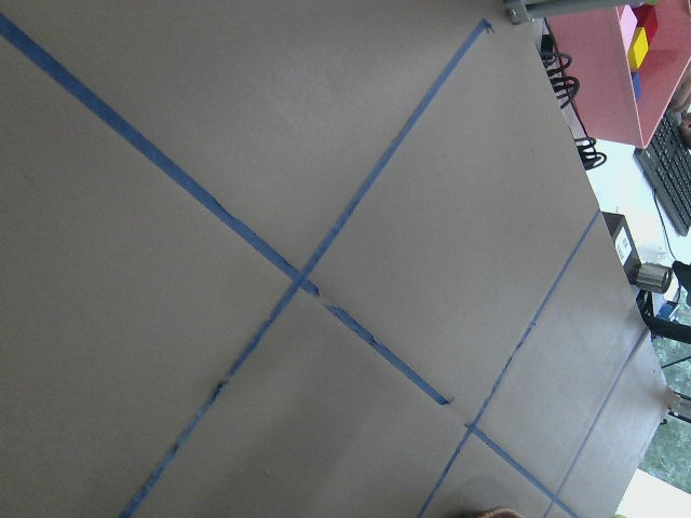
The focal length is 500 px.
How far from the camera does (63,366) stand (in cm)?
34.3

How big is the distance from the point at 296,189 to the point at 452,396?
370mm

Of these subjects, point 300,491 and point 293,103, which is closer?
point 293,103

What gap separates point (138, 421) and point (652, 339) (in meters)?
1.199

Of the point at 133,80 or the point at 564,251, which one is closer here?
the point at 133,80

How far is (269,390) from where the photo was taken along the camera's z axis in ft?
1.506

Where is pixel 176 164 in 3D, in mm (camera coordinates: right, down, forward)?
(-122, -70, 362)

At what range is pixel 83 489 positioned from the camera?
37.0 centimetres

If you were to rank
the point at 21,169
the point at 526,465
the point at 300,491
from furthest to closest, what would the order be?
1. the point at 526,465
2. the point at 300,491
3. the point at 21,169

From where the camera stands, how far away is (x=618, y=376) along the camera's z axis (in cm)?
101.1

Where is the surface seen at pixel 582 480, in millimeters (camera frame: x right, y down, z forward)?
(479, 444, 1016)

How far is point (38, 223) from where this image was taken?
1.034 ft

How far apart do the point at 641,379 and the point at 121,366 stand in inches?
43.99

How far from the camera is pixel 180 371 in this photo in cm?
39.9

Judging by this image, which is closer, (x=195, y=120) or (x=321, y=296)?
(x=195, y=120)

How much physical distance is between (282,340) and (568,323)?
0.550 metres

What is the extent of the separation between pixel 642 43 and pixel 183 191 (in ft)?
2.860

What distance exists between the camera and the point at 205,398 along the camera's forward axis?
418 millimetres

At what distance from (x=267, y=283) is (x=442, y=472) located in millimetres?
408

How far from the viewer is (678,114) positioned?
3.704ft

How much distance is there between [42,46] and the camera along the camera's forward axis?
0.296 metres

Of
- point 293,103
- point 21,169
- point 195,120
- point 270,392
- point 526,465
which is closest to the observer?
point 21,169

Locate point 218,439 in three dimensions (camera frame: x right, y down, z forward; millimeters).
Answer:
(-111, 155, 436)
